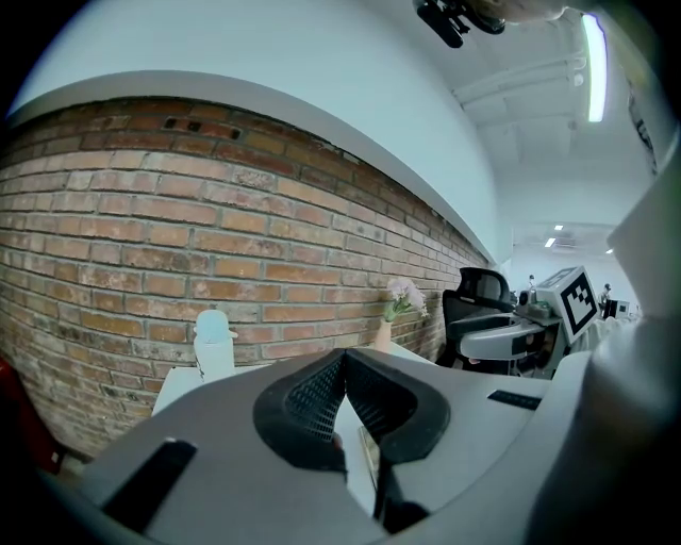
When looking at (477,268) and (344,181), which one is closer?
(344,181)

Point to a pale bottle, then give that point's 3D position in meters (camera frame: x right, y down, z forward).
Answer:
(212,341), at (-0.246, 0.135, 0.247)

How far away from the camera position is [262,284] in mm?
388

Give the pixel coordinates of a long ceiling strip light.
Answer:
(594, 63)

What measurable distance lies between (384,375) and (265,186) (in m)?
0.453

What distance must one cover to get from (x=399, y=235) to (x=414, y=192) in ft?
0.673

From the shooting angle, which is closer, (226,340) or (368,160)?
(226,340)

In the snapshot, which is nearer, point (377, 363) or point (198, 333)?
point (377, 363)

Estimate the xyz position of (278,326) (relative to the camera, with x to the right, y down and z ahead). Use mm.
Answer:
(-173, 153, 418)

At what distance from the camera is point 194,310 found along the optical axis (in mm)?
299

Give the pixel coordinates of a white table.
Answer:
(170, 387)

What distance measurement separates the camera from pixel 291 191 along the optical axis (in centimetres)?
40.2

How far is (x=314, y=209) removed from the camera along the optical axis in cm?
44.5

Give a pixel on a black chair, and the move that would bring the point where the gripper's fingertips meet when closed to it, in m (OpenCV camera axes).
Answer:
[479, 291], offset (0.668, 0.044, 0.529)

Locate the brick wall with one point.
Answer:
(160, 244)

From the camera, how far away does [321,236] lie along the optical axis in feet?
1.533

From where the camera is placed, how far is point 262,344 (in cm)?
39.6

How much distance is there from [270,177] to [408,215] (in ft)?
1.919

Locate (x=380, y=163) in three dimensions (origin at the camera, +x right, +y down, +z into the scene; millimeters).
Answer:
(133, -362, 473)

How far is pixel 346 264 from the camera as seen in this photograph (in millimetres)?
524

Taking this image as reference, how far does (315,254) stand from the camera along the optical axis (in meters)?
0.462

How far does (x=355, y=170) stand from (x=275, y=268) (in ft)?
1.388
